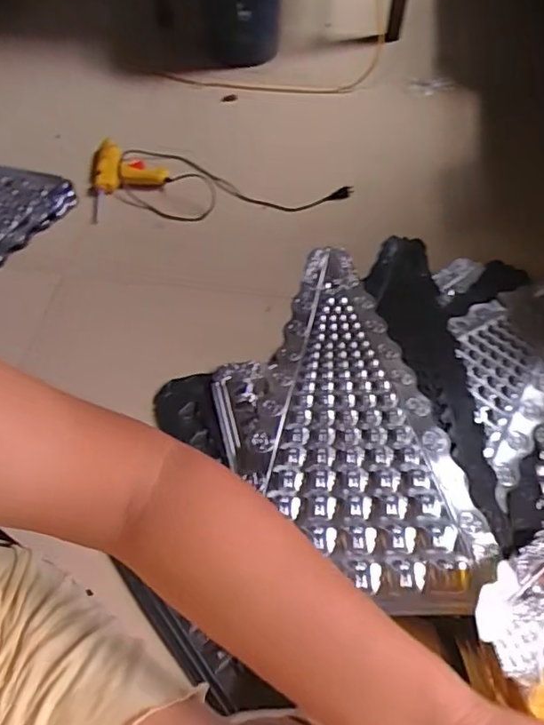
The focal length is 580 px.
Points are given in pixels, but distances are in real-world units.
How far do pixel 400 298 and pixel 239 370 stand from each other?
348 millimetres

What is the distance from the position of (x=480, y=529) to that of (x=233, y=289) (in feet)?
1.951

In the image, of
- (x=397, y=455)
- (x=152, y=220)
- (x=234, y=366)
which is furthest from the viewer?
(x=152, y=220)

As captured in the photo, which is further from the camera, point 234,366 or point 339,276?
point 339,276

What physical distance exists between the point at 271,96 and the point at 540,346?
94.3 cm

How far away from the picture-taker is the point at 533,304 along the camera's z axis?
1.083 meters

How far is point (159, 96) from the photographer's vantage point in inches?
59.70

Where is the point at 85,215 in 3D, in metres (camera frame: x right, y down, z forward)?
(-0.403, -0.319, 1.253)

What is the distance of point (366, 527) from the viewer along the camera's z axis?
0.800m

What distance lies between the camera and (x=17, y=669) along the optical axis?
38.2 cm

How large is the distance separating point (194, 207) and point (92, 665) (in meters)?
1.023

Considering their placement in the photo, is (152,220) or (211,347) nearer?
(211,347)

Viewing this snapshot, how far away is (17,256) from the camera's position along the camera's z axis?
46.53 inches

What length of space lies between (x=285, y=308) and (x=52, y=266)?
18.63 inches

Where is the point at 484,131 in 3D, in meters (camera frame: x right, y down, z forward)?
(0.485, -0.530, 1.304)

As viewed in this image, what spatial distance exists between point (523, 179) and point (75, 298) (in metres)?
0.973

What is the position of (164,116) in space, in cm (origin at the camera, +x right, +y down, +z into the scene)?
(-27.3, -62.2, 145.1)

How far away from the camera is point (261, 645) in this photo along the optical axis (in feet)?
1.040

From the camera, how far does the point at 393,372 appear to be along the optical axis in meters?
0.975

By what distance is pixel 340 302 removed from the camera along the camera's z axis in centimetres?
109.3

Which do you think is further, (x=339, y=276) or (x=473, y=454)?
(x=339, y=276)

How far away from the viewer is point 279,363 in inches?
39.33

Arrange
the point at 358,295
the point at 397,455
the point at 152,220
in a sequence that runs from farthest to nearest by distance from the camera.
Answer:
the point at 152,220, the point at 358,295, the point at 397,455
